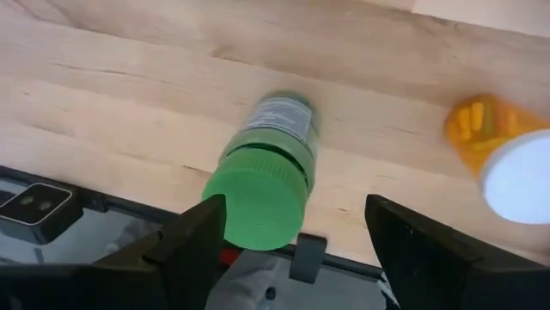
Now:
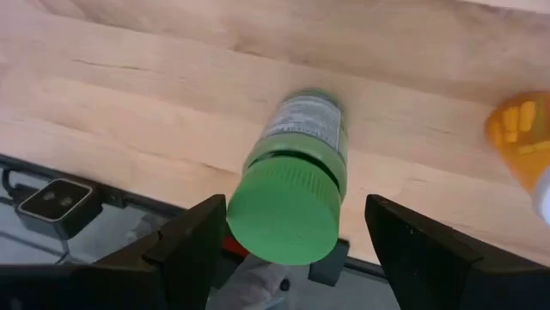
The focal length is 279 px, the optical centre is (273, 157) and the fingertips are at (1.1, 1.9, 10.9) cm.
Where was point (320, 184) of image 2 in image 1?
[289, 175]
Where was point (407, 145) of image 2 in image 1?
[374, 143]
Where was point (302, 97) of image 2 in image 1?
[275, 98]
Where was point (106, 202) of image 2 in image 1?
[87, 206]
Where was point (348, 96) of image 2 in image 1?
[320, 99]
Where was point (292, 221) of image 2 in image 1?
[262, 207]
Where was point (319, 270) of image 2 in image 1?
[299, 269]
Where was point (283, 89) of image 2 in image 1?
[258, 92]
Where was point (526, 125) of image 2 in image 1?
[477, 124]
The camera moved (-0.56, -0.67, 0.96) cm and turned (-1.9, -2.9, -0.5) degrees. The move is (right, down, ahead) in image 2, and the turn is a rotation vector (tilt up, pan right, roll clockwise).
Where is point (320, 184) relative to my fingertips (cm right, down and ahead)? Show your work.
Same point in image 1: (289, 175)
Lens distortion: small
Without the rotation = (289, 175) rotated by (1.9, 2.9, 0.5) degrees = (303, 166)
Parallax in y = 166 - 184 = -18 px
Pixels from centre = 166 - 157 = 9 px
Depth = (focal length · move down - pixels from centre · move ahead) / parallax = (279 · (-0.67) - 9 · 0.96) / (-18) = (-186.93 - 8.64) / (-18) = -195.57 / (-18) = 10.9 cm
Right of the camera = (x - centre x) · depth / focal length = (320 - 273) · 10.9 / 279 = 1.8 cm
Down from the camera = (y - centre y) · depth / focal length = (184 - 157) · 10.9 / 279 = 1.1 cm
Offset = (right, down, depth) - fingertips = (1.8, 1.1, 10.9) - (1.1, 1.9, 10.9) = (0.7, -0.8, 0.0) cm
Between the fingers? yes
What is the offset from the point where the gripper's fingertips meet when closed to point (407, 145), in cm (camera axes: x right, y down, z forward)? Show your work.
Same point in image 1: (374, 143)
Lens distortion: small, but the parallax is too slight for a reliable depth
Estimated depth ≈ 17.9 cm
Right of the camera = (x - centre x) · depth / focal length = (407 - 273) · 17.9 / 279 = 8.6 cm
Down from the camera = (y - centre y) · depth / focal length = (145 - 157) · 17.9 / 279 = -0.8 cm
Offset = (right, down, depth) - fingertips = (8.6, -0.8, 17.9) - (1.1, 1.9, 10.9) = (7.5, -2.7, 7.0) cm
Between the fingers? no
